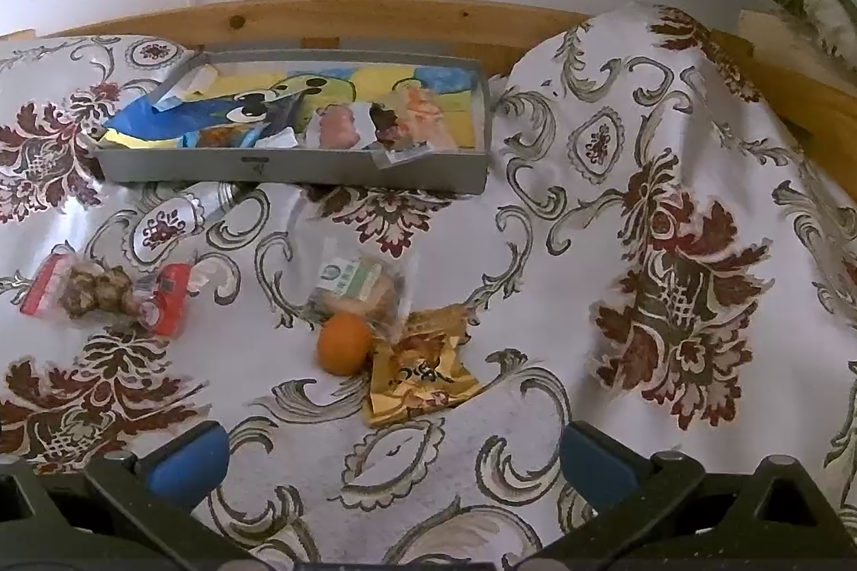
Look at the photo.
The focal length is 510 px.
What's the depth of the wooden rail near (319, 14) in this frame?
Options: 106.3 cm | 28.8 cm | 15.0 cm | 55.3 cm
55.3 cm
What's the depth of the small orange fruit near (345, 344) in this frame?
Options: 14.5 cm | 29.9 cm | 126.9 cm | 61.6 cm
29.9 cm
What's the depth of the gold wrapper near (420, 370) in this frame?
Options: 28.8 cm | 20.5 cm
28.8 cm
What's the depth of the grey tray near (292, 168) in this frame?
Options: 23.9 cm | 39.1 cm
39.1 cm
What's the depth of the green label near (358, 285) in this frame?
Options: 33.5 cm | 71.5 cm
33.5 cm
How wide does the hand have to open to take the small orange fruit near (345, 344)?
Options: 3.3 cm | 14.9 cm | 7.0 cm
3.3 cm
